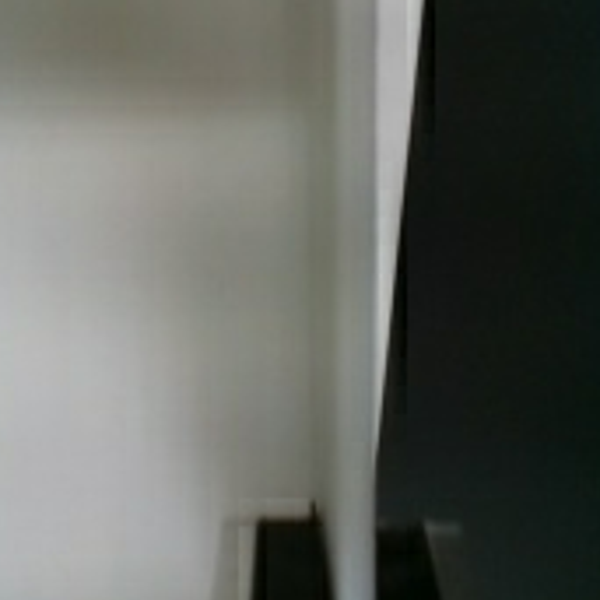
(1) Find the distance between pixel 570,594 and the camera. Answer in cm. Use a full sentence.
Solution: Pixel 570,594 sits 20.6 centimetres from the camera.
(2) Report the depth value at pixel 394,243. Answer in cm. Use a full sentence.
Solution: In camera coordinates, pixel 394,243 has a depth of 13.6 centimetres.
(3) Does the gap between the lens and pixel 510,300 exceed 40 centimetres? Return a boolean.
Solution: false
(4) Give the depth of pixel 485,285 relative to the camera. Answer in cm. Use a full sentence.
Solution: Pixel 485,285 lies at roughly 18.6 centimetres from the camera.
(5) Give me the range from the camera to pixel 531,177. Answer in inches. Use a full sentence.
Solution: Pixel 531,177 has a depth from the camera of 7.2 inches.
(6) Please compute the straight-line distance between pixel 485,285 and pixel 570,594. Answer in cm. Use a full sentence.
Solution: The segment joining pixel 485,285 and pixel 570,594 has a length of 7.6 centimetres.
